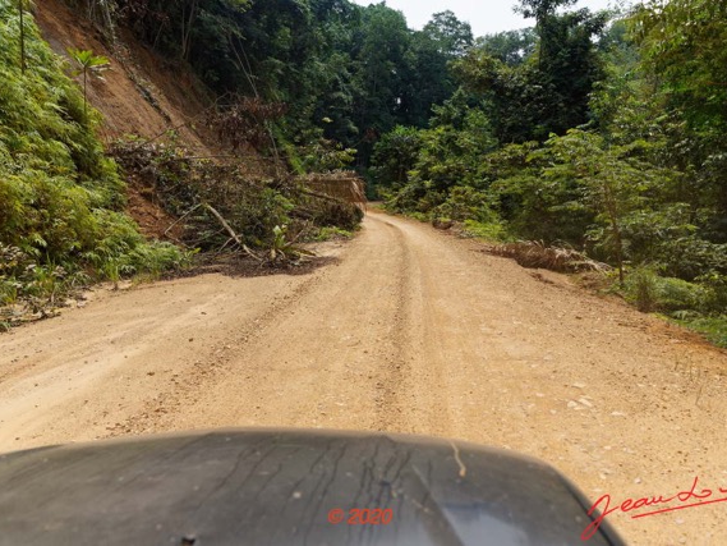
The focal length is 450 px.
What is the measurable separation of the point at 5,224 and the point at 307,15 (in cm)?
2262

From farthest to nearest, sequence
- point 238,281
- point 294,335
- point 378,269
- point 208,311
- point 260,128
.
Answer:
point 260,128
point 378,269
point 238,281
point 208,311
point 294,335

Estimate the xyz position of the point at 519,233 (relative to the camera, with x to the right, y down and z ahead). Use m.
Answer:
(4.95, -1.26, 14.35)

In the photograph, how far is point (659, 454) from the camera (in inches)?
109

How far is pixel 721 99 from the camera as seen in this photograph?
10.3 meters

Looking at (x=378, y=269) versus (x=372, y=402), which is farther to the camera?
(x=378, y=269)

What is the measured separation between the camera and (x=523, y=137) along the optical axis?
2504cm

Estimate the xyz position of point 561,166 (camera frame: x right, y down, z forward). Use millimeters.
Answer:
(4084, -2187, 9323)

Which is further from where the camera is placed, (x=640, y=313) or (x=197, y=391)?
(x=640, y=313)

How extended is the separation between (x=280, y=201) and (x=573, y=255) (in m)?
7.21

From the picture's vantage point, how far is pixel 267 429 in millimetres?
1428

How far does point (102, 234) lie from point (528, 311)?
719 cm

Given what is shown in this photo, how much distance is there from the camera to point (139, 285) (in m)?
7.50

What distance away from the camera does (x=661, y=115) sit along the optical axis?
15.4 meters

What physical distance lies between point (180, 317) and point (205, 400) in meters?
2.46

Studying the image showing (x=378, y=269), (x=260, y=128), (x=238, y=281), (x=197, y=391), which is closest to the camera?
(x=197, y=391)

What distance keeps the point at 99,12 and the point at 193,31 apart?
460 centimetres

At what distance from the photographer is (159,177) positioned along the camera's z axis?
11043mm

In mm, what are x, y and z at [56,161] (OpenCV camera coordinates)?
(-5566, -2017, 8108)

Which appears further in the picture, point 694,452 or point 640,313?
point 640,313

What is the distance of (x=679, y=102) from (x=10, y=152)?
1538 centimetres

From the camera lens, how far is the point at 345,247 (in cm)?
1240

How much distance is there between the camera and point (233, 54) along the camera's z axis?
21719 millimetres
